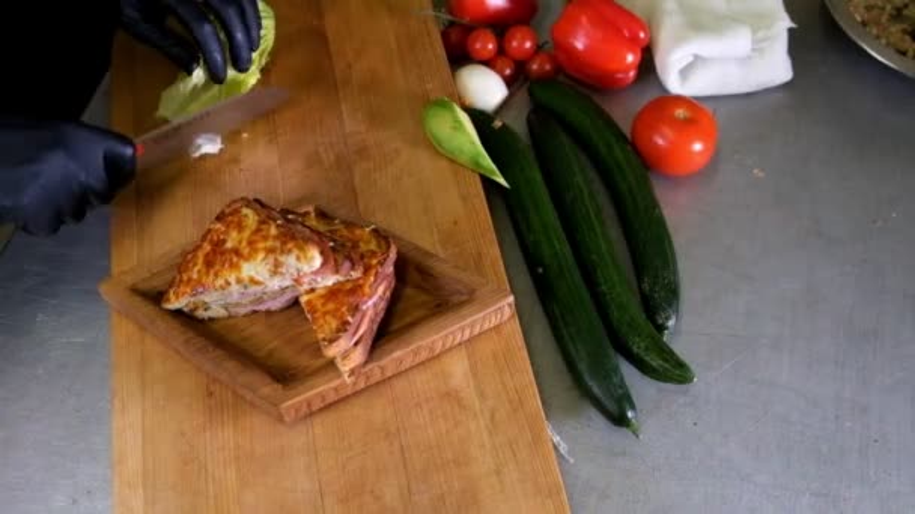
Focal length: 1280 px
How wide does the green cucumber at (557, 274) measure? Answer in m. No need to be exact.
0.03
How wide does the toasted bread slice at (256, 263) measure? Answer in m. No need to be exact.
0.09
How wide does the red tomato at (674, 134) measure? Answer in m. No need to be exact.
0.07
